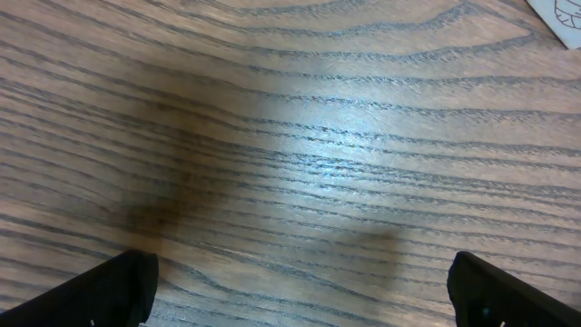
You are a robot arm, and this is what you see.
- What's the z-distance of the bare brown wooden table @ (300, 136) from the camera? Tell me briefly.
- Maybe 0.114 m.
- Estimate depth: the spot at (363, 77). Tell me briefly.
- Approximately 0.116 m.
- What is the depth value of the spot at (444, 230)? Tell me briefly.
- Roughly 0.123 m.
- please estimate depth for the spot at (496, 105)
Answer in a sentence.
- Its depth is about 0.123 m.
